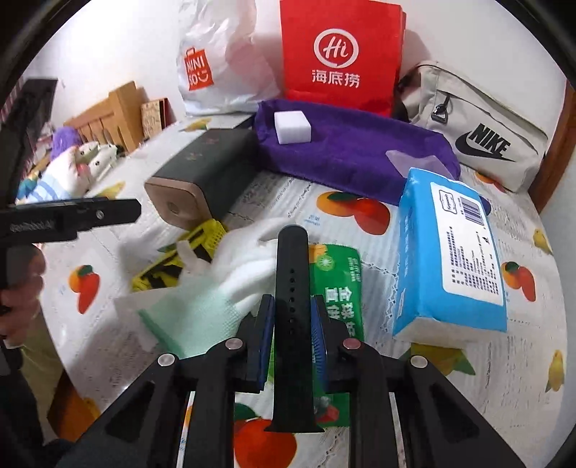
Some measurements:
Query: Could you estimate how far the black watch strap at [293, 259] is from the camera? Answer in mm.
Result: around 141 mm
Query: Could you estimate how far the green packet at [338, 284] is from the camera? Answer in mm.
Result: around 140 mm
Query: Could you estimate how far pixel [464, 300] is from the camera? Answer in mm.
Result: around 109 mm
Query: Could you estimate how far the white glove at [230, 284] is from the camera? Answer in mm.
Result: around 139 mm
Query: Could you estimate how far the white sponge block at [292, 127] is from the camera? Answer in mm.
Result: around 301 mm
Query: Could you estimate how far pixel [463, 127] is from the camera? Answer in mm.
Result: around 269 mm
